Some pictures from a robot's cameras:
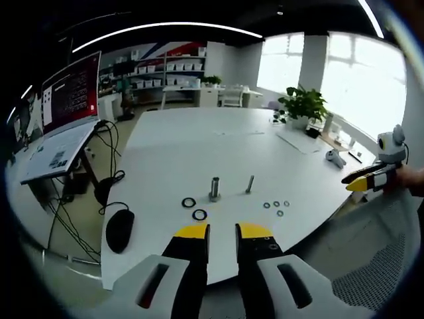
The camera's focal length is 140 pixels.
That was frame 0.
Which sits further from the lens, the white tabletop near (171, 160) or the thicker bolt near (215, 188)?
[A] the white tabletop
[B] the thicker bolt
A

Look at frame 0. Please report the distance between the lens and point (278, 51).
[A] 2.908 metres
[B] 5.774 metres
A

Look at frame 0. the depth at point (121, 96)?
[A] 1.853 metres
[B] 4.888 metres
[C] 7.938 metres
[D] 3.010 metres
D

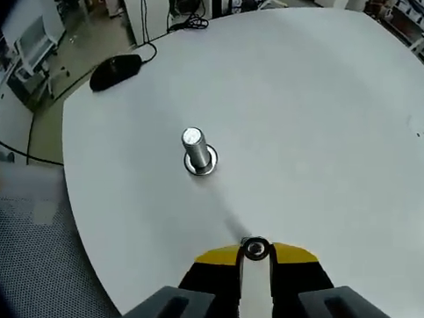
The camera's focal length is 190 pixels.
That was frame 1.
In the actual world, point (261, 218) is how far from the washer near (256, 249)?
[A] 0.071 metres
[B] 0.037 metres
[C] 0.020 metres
A

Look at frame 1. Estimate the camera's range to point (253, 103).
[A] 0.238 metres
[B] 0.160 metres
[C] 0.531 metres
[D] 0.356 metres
A

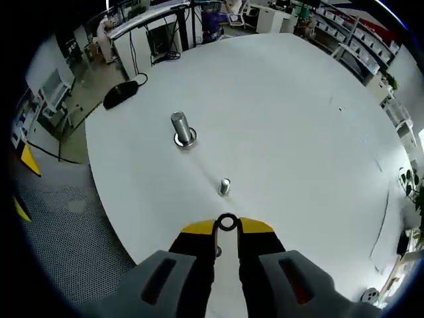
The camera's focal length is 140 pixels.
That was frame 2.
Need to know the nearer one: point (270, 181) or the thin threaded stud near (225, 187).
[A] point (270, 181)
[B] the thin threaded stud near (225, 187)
B

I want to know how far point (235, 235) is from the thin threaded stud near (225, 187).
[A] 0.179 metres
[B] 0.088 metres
B

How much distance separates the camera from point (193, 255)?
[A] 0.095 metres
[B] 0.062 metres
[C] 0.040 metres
B

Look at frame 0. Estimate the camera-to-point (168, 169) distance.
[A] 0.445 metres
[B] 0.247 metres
A

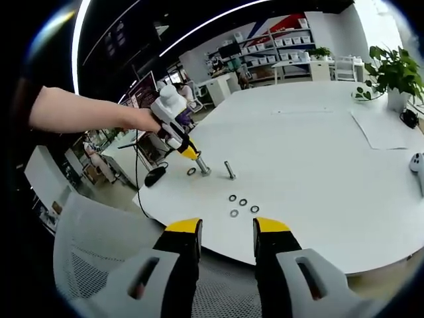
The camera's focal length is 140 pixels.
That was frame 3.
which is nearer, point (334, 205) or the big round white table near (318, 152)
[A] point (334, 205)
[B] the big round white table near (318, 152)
A

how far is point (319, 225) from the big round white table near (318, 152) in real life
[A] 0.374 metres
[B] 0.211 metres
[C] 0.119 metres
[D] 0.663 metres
B

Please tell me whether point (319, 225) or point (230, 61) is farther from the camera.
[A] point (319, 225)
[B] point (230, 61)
B

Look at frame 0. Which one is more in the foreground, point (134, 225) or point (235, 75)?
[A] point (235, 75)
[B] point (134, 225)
B

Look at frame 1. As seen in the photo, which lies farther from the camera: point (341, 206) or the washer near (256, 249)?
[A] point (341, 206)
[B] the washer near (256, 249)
A

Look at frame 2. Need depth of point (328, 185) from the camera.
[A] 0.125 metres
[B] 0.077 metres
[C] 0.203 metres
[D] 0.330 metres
C

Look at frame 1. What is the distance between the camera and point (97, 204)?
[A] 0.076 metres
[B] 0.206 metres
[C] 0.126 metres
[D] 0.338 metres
B

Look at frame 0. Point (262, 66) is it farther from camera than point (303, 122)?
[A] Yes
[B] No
A

